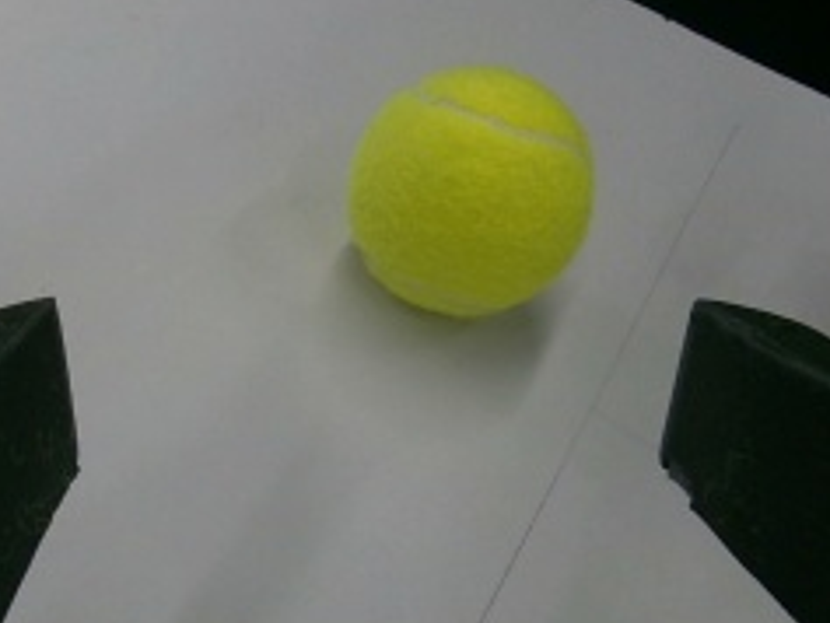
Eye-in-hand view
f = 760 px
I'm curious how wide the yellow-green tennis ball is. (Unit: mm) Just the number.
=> 60
